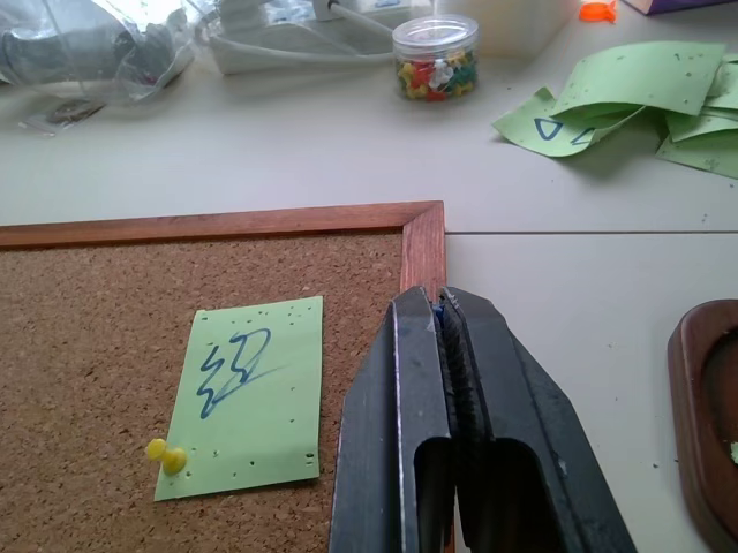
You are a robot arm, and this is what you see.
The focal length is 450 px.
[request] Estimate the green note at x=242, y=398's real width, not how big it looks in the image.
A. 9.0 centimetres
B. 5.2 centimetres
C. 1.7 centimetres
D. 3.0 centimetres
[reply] B.
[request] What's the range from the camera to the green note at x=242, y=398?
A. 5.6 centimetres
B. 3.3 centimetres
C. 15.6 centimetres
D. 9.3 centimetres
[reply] C.
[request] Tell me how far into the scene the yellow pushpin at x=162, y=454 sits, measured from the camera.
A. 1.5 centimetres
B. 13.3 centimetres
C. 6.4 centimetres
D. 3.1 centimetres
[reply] B.
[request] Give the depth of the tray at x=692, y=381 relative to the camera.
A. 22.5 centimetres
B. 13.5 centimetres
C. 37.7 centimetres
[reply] B.
